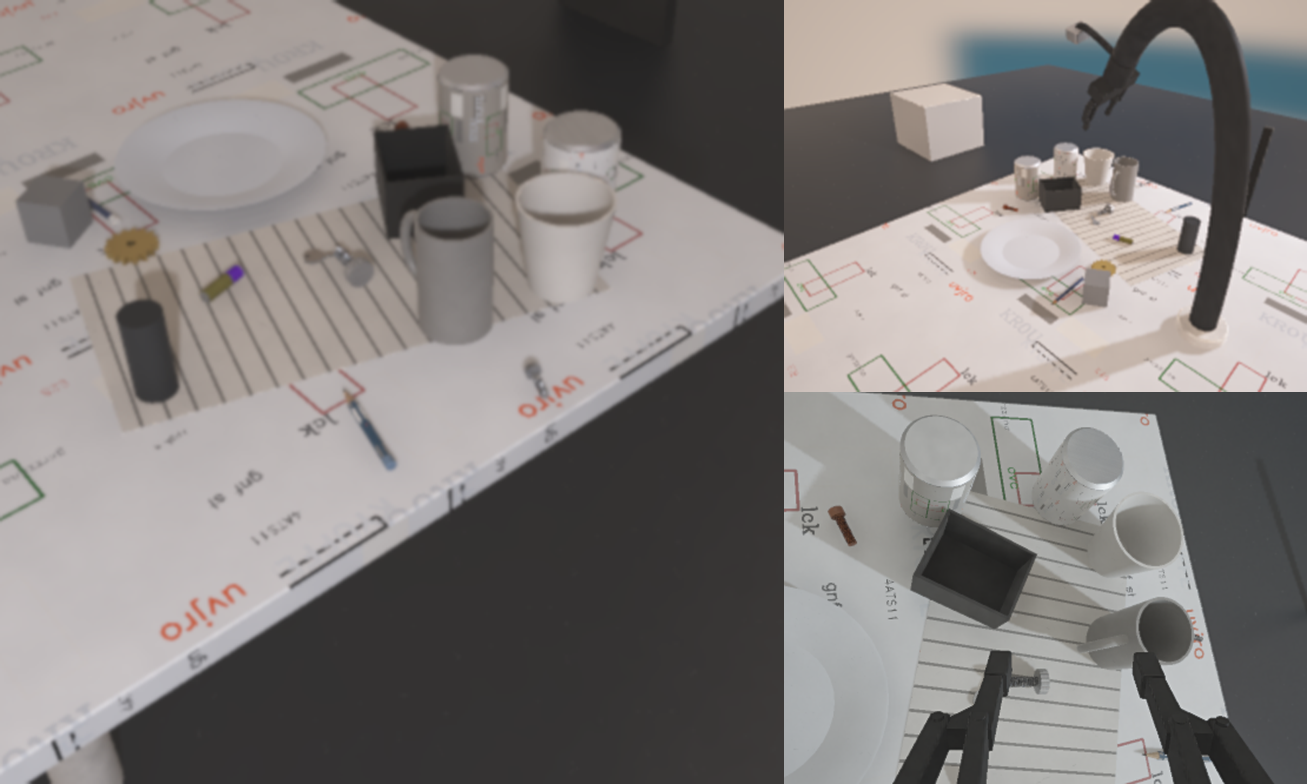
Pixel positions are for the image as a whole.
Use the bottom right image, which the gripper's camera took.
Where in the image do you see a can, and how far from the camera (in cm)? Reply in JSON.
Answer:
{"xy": [936, 467], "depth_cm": 37.2}

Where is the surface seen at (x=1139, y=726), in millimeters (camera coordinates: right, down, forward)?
(115, 170, 503)

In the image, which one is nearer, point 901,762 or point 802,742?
point 802,742

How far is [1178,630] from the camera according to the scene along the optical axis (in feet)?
1.453

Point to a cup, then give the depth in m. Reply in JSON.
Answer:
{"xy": [1139, 536], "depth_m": 0.530}

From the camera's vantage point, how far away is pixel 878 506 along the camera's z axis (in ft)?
1.495

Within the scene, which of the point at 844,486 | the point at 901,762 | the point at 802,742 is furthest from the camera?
the point at 844,486

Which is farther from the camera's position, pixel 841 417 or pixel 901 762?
pixel 841 417

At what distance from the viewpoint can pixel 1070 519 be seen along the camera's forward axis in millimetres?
509

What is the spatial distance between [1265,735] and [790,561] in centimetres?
165.2

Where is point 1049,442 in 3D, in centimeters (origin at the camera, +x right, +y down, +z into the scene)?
(0.5, -19.6, 55.4)

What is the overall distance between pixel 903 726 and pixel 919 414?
1.192 ft

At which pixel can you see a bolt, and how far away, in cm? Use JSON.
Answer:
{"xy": [1035, 682], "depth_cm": 45.1}

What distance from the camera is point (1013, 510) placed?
1.680ft

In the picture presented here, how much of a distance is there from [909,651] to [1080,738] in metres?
0.218

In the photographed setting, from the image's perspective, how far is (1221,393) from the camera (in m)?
1.881

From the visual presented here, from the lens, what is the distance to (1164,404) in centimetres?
173.9

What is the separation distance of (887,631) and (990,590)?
120mm

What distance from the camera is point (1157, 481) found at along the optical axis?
1.982ft

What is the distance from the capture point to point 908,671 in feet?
1.400

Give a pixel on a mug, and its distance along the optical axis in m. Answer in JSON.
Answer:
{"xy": [1155, 628], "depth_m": 0.479}

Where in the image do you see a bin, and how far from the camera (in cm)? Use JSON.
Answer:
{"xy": [972, 570], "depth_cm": 47.2}
